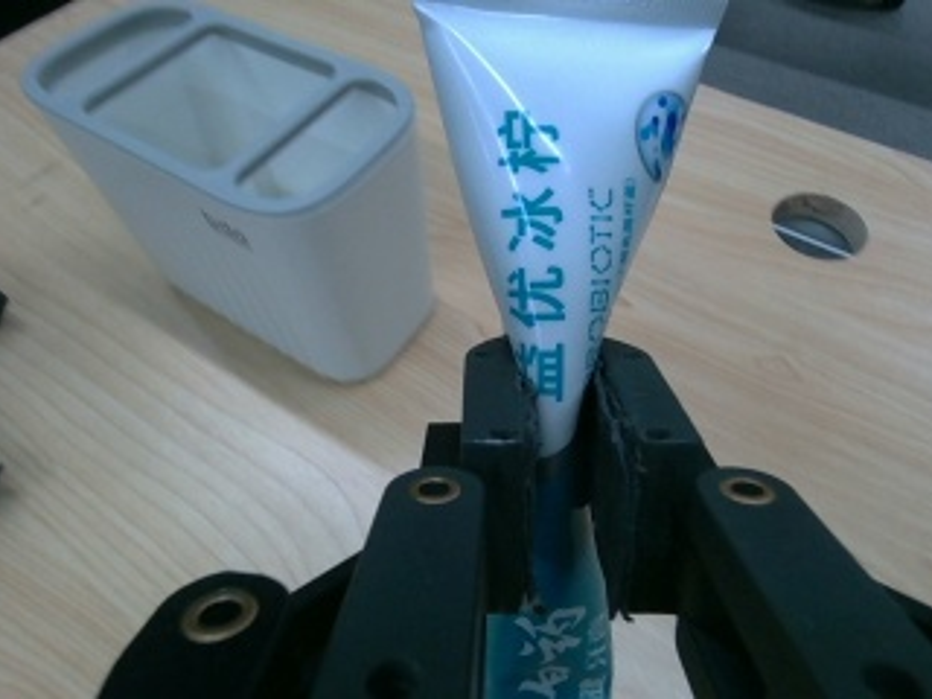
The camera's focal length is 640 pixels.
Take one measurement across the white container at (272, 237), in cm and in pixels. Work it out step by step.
Real size ≈ 16.7 cm
Opposite edges: (58, 47), (425, 267)
Size in the image = √((425 − 58)² + (267 − 47)²) = 428 px
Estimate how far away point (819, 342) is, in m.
0.299
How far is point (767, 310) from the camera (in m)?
0.310
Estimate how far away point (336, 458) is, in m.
0.270
